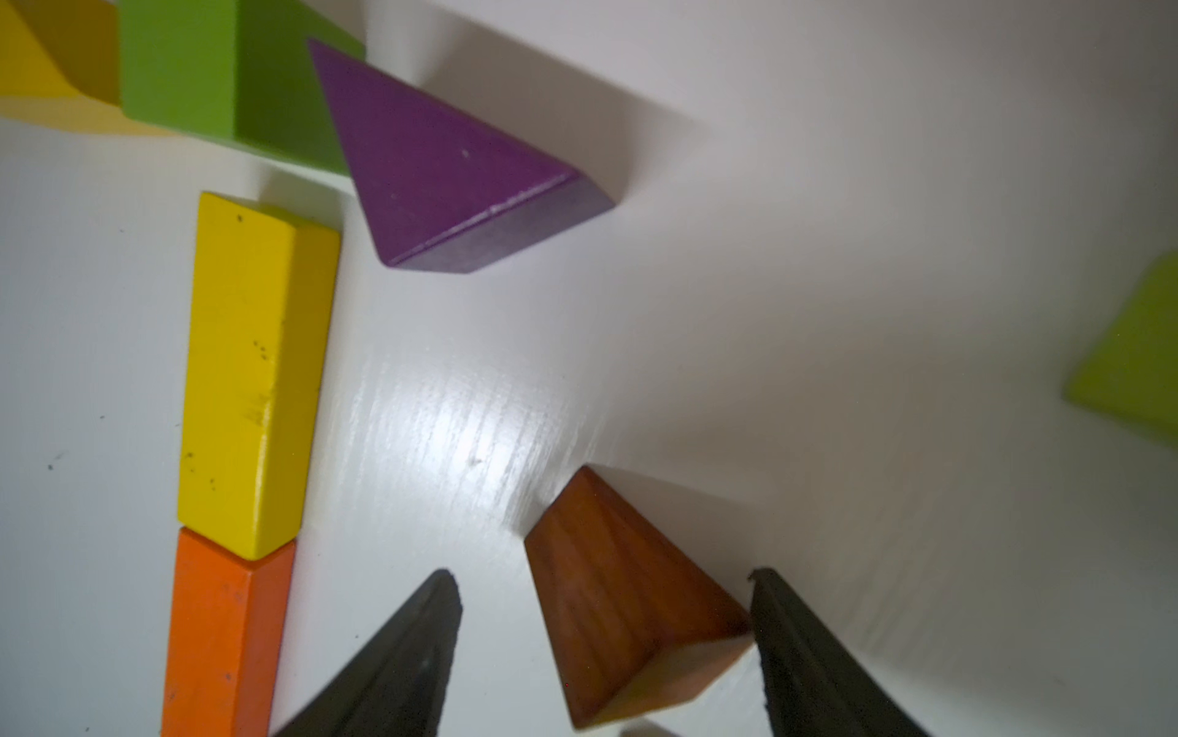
Q1. Guess the length of the yellow bar @ (267, 257). Reply in plain English.
A1. The real-world length of the yellow bar @ (267, 257) comes to approximately 3.6 in.

Q2. How far is the yellow bar @ (267, 257) from me, looking through this camera? Reply in plain English.
A2. The distance between the camera and the yellow bar @ (267, 257) comes out to 4.0 in.

